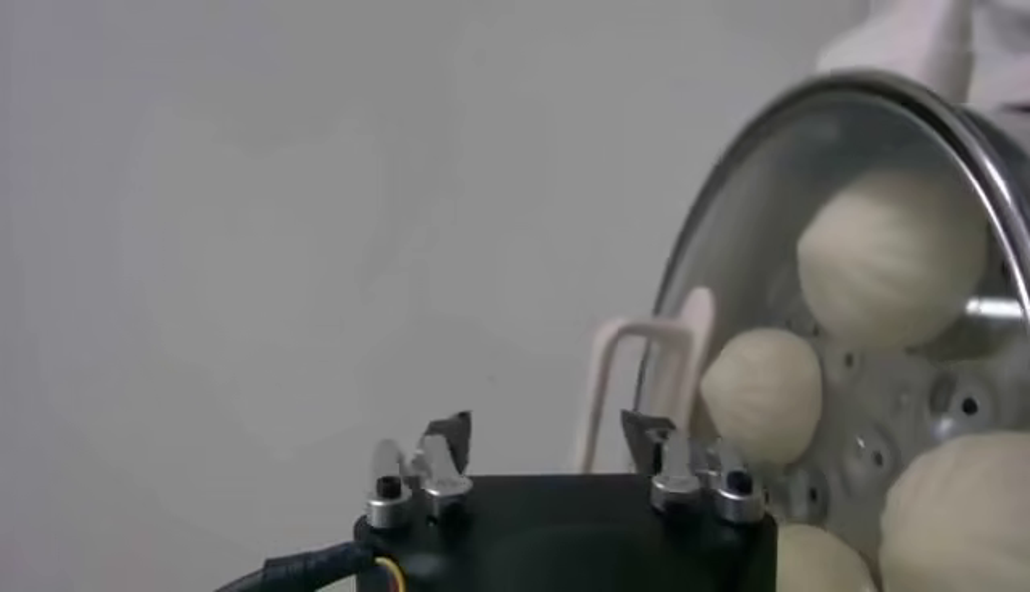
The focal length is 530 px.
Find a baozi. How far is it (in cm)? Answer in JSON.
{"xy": [763, 382], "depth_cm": 27.9}
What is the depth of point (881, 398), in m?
0.236
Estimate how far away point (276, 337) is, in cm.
56.2
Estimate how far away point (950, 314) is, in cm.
20.1
